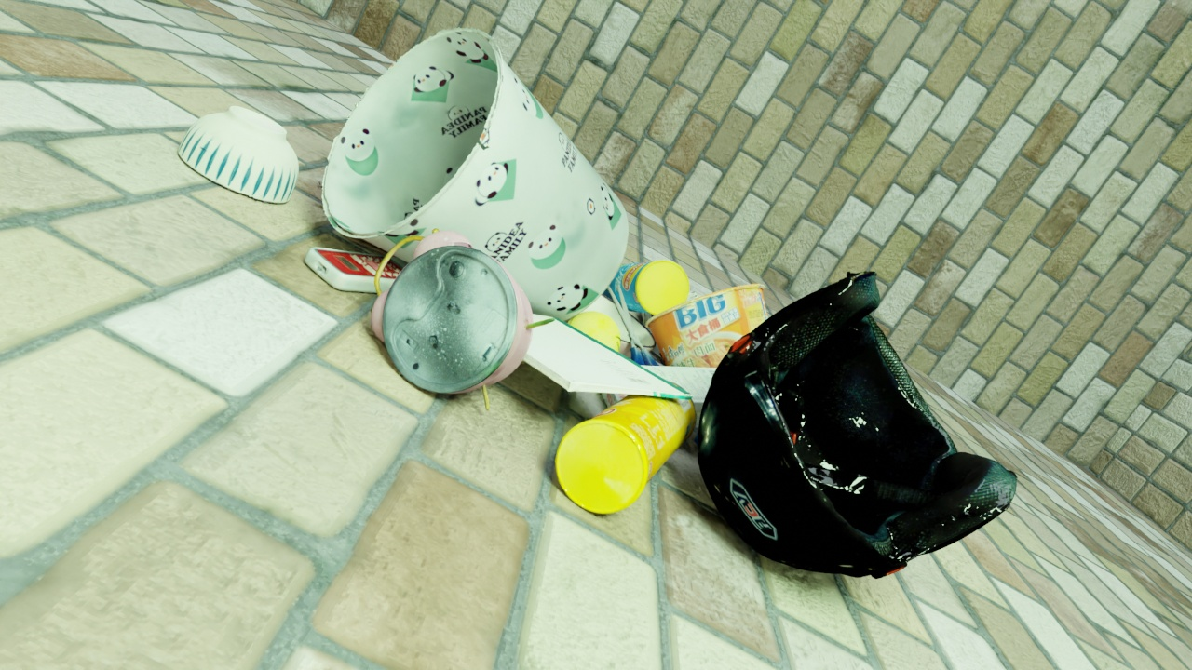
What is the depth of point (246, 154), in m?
0.851
